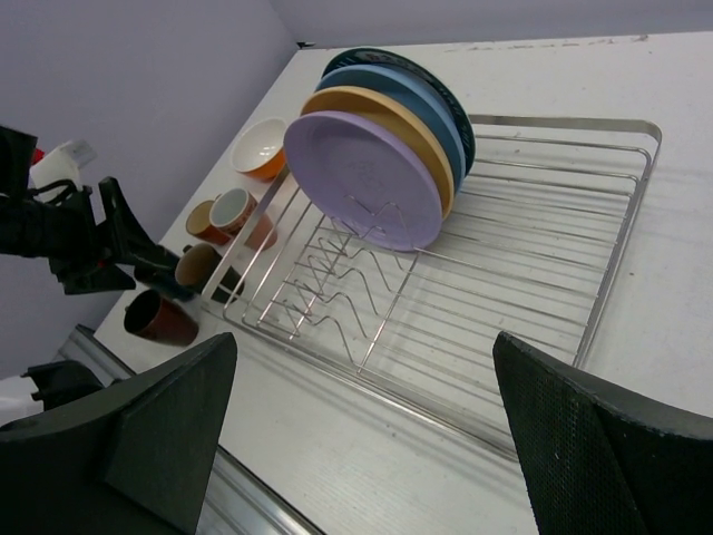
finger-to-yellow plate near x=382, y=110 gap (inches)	12.1
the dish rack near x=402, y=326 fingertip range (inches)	14.0
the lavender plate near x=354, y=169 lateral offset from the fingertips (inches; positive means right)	-0.4
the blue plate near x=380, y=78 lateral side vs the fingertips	right
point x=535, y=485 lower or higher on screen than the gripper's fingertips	lower
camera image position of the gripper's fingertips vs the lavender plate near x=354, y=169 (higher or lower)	lower
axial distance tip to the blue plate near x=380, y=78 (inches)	12.9
